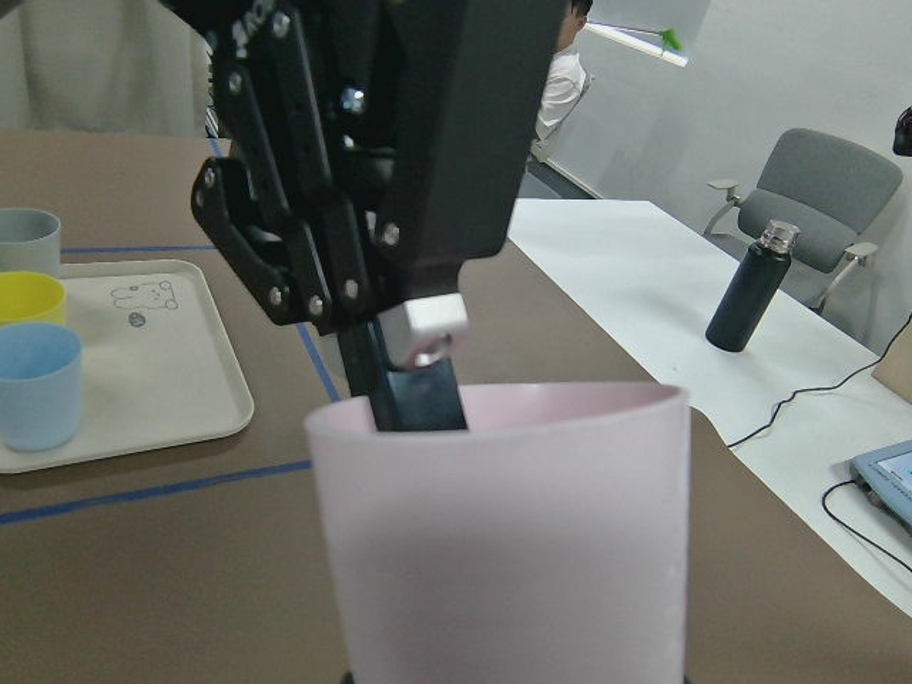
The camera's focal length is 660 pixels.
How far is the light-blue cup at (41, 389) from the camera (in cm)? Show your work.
Actual span ≈ 10.2 cm
Edge pixels: (41, 322), (41, 449)
Span in pixels = 449 − 322 = 127 px
Distance = focal length × actual span / span in pixels = 660 × 10.2 / 127 = 53.0 cm
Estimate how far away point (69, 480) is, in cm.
51.7
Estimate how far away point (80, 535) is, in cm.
48.1
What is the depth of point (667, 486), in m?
0.151
